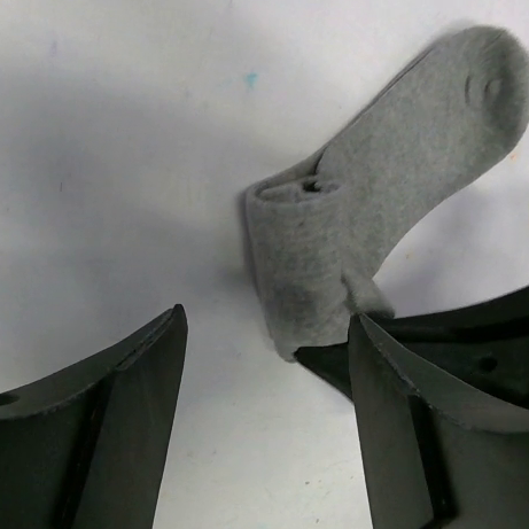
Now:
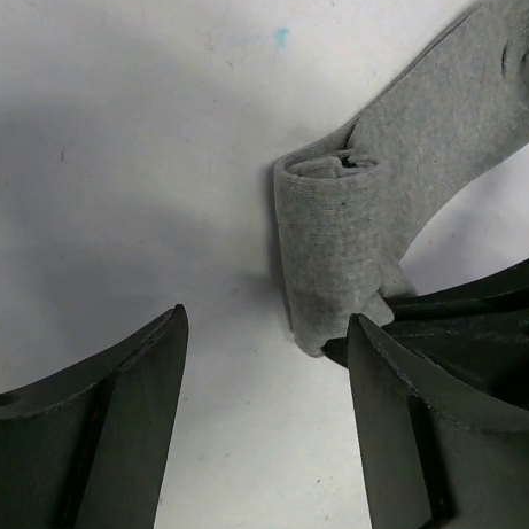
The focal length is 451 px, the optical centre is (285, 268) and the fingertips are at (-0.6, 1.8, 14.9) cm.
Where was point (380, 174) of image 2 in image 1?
[335, 199]
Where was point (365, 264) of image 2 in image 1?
[325, 278]
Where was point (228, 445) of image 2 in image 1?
[216, 444]
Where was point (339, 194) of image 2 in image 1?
[296, 216]
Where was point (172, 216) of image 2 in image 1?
[157, 235]
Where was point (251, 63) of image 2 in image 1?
[224, 104]
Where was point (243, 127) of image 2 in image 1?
[219, 159]
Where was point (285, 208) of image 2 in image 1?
[255, 228]
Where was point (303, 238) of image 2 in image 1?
[270, 254]
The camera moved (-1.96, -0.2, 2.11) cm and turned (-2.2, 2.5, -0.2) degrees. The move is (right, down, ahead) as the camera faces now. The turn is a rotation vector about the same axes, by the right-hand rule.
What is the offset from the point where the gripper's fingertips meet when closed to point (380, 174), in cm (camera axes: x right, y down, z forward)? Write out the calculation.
Same point in image 1: (335, 199)
Lens distortion: small
Without the rotation = (335, 199) rotated by (2.2, -2.5, 0.2) degrees = (316, 182)
Shift in x = 316 - 380 = -64 px
Pixels from centre = 316 - 285 = 31 px
Depth = (focal length * move right - pixels from centre * move ahead) / shift = (451 * (-1.96) - 31 * 2.11) / (-64) = (-883.96 - 65.41) / (-64) = -949.37 / (-64) = 14.8 cm
Right of the camera = (x - centre x) * depth / focal length = (380 - 285) * 14.8 / 451 = 3.1 cm
Down from the camera = (y - centre y) * depth / focal length = (174 - 268) * 14.8 / 451 = -3.1 cm
From the fingertips = (right, down, depth) - fingertips = (3.1, -3.1, 14.8) - (-0.6, 1.8, 14.9) = (3.7, -4.9, -0.1) cm
If I closed now, would that point be between the fingertips? no
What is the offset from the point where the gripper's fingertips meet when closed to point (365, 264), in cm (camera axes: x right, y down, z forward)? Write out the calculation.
Same point in image 1: (325, 278)
Lens distortion: small
Without the rotation = (325, 278) rotated by (2.2, -2.5, 0.2) degrees = (305, 261)
Shift in x = 305 - 365 = -60 px
Pixels from centre = 305 - 285 = 20 px
Depth = (focal length * move right - pixels from centre * move ahead) / shift = (451 * (-1.96) - 20 * 2.11) / (-60) = (-883.96 - 42.2) / (-60) = -926.16 / (-60) = 15.4 cm
Right of the camera = (x - centre x) * depth / focal length = (365 - 285) * 15.4 / 451 = 2.7 cm
Down from the camera = (y - centre y) * depth / focal length = (264 - 268) * 15.4 / 451 = -0.1 cm
From the fingertips = (right, down, depth) - fingertips = (2.7, -0.1, 15.4) - (-0.6, 1.8, 14.9) = (3.3, -1.9, 0.5) cm
If I closed now, would that point be between the fingertips? no
